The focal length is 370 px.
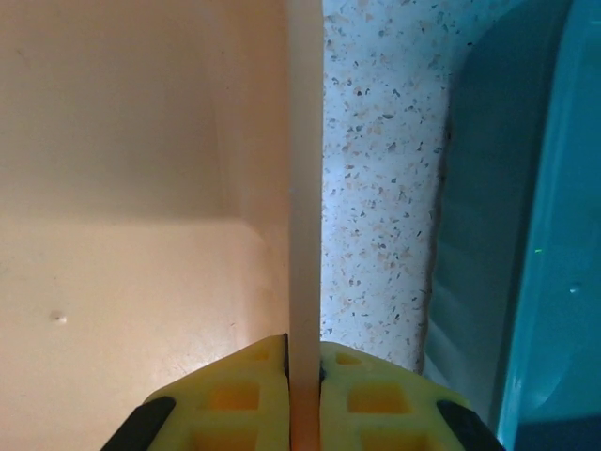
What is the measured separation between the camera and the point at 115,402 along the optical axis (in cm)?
13.6

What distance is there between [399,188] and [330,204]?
0.094ft

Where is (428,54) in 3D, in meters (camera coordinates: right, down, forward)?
(0.047, -0.062, 0.132)

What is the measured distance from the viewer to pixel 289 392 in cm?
6.6

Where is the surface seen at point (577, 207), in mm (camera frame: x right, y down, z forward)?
(121, -8, 158)

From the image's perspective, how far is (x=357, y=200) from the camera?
142 millimetres

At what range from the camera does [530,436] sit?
7.13 inches

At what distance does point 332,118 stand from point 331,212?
3.5 centimetres

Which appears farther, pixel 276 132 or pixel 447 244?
pixel 447 244

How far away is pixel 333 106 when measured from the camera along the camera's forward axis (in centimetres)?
13.2

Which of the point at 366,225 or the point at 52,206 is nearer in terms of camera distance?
the point at 52,206

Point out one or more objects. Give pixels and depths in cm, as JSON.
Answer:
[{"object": "orange tray", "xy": [141, 283], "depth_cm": 12.7}]

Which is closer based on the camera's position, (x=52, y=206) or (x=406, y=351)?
(x=52, y=206)

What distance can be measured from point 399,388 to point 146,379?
0.11 meters

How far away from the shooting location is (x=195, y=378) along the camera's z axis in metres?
0.07

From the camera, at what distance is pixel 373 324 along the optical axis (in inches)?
6.17

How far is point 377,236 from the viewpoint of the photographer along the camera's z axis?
0.483ft
